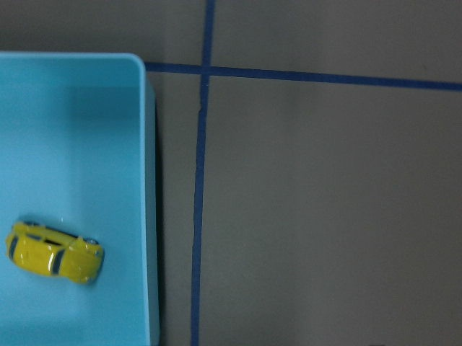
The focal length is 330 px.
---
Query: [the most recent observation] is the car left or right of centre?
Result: Left
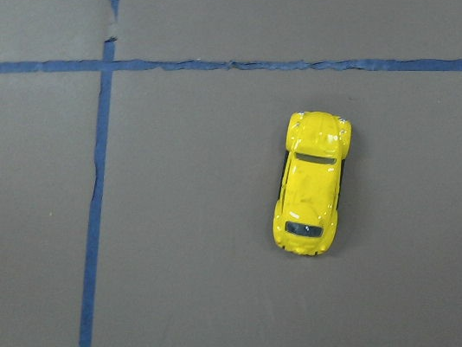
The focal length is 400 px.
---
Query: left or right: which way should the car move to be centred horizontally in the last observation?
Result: Left
